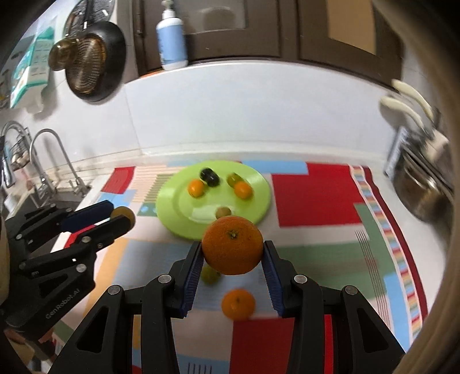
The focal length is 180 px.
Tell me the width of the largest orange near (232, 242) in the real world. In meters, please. That'd be about 0.038 m.
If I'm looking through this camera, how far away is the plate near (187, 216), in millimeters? About 309 mm.
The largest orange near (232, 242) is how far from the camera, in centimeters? Looks like 10.2 cm.
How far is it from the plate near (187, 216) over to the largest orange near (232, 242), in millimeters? roughly 222 mm
